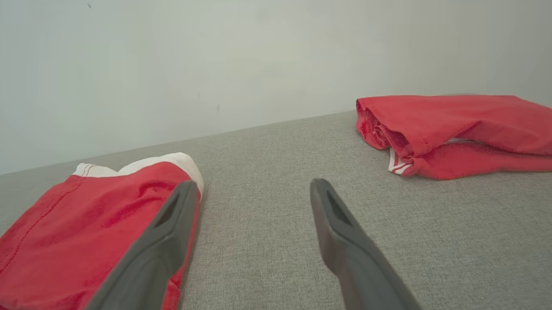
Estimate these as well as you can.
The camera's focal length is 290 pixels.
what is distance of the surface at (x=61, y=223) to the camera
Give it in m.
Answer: Roughly 0.227 m.
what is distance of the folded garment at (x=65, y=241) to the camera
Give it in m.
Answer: Roughly 0.217 m.
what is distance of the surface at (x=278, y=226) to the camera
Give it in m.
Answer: Roughly 0.246 m.
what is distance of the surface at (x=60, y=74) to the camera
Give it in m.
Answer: Roughly 0.601 m.
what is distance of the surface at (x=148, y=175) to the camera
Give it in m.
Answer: Roughly 0.248 m.
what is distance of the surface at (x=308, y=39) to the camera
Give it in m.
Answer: Roughly 0.587 m.
